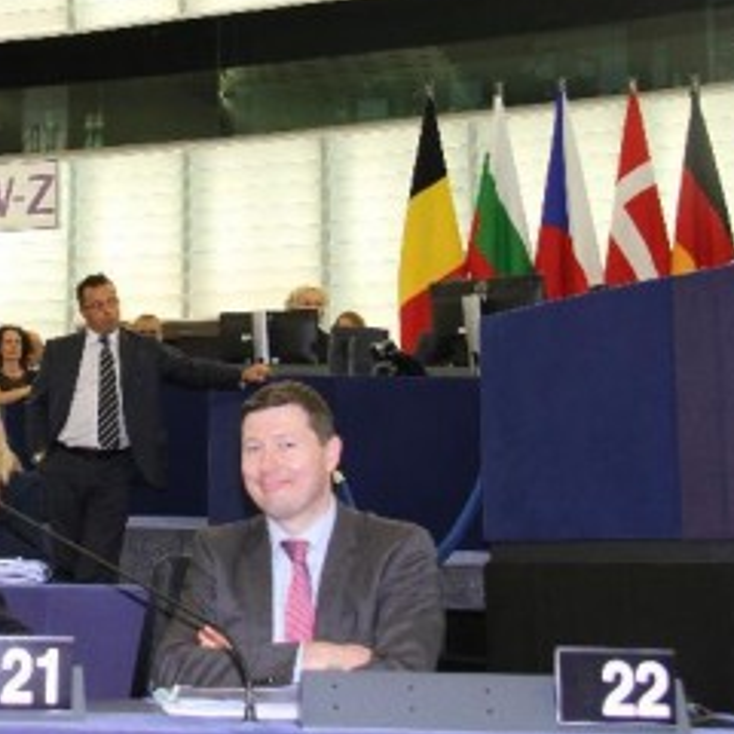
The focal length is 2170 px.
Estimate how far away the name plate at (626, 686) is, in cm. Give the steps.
Opposite edges: (554, 685), (680, 687)
Physical span ≈ 15.2 cm
Apparent span = sqrt((680 - 554)^2 + (687 - 685)^2) = 126 px
Depth = focal length * physical span / apparent span = 2170 * 15.2 / 126 = 261.8 cm
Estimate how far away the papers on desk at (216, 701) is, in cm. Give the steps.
Opposite edges: (153, 702), (299, 704)
Physical span ≈ 19.2 cm
Apparent span = sqrt((299 - 153)^2 + (704 - 702)^2) = 146 px
Depth = focal length * physical span / apparent span = 2170 * 19.2 / 146 = 285.4 cm
